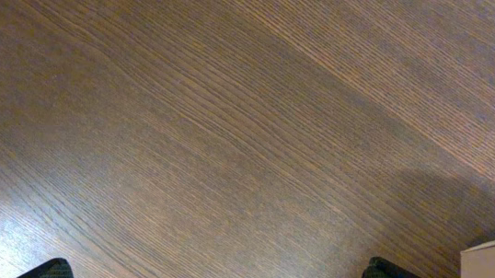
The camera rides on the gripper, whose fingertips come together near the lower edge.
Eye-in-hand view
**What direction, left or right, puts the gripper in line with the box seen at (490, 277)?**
right

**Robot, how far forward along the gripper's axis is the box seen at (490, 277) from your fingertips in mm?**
100

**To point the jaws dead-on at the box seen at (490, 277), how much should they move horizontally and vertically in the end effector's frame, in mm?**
right 210, down 108

